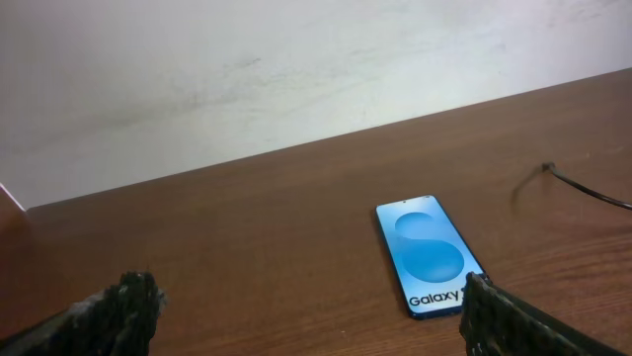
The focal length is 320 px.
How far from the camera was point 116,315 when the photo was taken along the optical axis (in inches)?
2.97

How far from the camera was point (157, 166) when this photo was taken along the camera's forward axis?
62.4cm

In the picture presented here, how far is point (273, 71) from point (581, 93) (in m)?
0.552

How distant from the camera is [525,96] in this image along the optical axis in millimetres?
606

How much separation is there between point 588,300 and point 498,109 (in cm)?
41.9

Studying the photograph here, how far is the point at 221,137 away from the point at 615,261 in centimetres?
57.1

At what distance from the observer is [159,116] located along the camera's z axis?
57.6 centimetres

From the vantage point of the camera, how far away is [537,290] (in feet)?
0.871

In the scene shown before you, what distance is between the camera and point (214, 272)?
369mm

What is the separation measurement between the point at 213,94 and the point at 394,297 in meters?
0.455

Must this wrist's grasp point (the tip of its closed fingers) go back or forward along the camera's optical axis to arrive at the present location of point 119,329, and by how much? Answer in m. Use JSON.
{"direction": "back", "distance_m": 0.018}

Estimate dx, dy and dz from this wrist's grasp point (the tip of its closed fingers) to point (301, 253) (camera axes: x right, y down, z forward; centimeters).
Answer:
(-1.6, 5.1, 26.9)

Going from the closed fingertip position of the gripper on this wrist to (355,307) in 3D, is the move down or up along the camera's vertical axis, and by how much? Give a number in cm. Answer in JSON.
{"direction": "down", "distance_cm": 8.2}

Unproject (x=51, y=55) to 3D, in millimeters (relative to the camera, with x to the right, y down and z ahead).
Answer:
(-428, -198, 512)

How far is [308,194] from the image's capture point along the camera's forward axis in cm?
47.0

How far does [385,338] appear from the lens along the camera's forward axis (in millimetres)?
258

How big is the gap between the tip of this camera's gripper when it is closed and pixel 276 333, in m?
0.217

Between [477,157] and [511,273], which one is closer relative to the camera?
[511,273]

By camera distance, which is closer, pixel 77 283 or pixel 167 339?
pixel 167 339

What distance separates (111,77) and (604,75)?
90.9cm

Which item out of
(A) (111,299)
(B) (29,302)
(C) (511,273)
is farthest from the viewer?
(B) (29,302)

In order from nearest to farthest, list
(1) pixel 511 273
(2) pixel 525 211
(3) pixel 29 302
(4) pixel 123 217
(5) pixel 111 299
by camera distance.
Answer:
(5) pixel 111 299, (1) pixel 511 273, (2) pixel 525 211, (3) pixel 29 302, (4) pixel 123 217

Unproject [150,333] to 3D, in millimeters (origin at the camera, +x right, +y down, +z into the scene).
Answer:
(-48, 44, 91)

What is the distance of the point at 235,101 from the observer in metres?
0.577

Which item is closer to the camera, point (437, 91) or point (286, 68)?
point (286, 68)

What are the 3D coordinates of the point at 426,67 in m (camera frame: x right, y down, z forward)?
(0.199, -0.202, 0.581)

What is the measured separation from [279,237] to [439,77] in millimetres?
426
